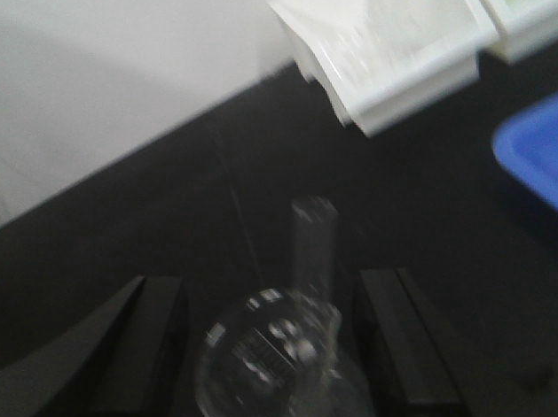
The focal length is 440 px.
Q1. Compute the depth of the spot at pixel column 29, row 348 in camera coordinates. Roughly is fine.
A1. approximately 51 centimeters

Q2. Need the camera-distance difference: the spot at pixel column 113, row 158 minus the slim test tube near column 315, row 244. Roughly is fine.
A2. approximately 47 centimeters

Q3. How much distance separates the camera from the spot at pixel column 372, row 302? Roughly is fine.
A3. approximately 10 centimeters

